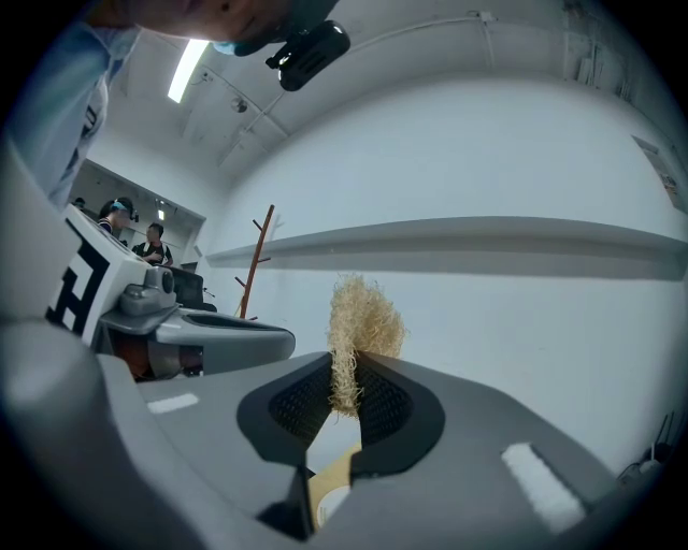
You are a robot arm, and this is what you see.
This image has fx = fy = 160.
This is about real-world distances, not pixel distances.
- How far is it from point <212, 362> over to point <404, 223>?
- 624 millimetres.
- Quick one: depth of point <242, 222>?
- 1411 millimetres.
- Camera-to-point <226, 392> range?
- 45 millimetres.
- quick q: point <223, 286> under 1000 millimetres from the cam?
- No.
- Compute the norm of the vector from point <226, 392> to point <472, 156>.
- 848 millimetres.
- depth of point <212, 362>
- 72 millimetres.
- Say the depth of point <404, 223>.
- 569 millimetres.
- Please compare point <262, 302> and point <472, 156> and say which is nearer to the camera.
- Point <472, 156>.
